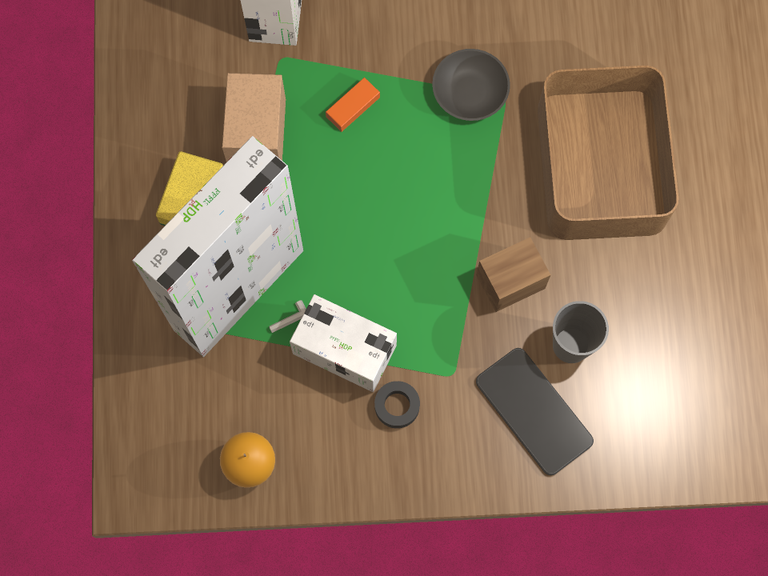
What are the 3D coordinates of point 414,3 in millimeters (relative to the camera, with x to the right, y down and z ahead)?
(41, -386, 1955)

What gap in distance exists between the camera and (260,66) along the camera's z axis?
1.931m

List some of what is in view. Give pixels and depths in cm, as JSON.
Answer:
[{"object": "cup", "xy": [578, 331], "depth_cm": 183.0}, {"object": "phone", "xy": [534, 411], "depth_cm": 179.8}]

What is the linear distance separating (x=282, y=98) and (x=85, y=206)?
2.563 feet

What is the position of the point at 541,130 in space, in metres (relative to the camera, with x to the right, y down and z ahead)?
(0.206, -0.207, 1.887)

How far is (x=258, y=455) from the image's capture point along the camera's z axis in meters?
1.733

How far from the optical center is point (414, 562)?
236.2 centimetres

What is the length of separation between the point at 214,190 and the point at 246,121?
0.966 feet

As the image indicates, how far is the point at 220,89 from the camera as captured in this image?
1922 millimetres

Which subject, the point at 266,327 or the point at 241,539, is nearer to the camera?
the point at 266,327

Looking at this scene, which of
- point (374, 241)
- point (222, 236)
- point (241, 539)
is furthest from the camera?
point (241, 539)

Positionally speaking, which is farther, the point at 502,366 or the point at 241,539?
the point at 241,539

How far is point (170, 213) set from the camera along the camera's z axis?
6.030 ft

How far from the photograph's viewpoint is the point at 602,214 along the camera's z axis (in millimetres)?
1872

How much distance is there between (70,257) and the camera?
98.40 inches

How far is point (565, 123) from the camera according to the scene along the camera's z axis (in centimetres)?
190.6

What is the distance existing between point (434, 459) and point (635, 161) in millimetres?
475

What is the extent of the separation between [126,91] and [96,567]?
85.1cm
